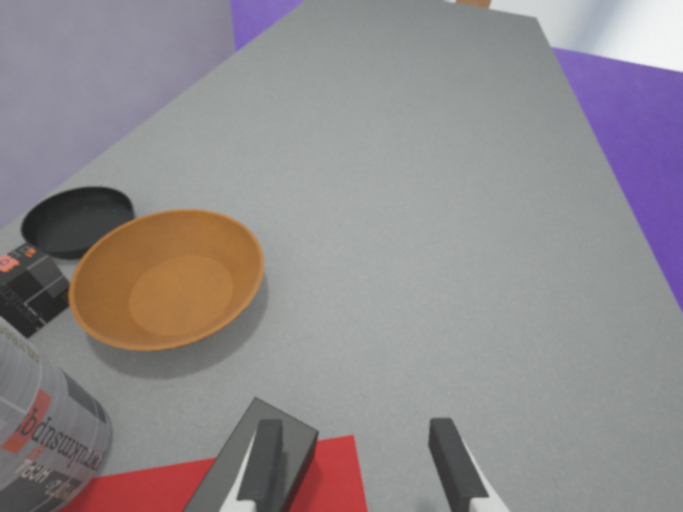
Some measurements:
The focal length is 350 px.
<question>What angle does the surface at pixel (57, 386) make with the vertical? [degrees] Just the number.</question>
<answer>0</answer>
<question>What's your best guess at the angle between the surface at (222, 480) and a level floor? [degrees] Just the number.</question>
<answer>0</answer>
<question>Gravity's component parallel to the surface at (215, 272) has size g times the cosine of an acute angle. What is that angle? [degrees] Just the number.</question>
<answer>90</answer>
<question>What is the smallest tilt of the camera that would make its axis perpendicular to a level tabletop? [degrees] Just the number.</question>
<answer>42</answer>
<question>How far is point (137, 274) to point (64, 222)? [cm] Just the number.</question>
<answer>10</answer>
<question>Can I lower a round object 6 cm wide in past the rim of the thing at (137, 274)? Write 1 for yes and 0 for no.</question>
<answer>1</answer>
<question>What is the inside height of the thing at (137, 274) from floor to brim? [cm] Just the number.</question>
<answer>3</answer>
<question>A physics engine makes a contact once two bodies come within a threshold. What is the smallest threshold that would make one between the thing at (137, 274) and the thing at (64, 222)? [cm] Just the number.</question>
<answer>2</answer>
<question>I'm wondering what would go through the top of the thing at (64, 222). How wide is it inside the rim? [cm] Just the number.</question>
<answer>8</answer>
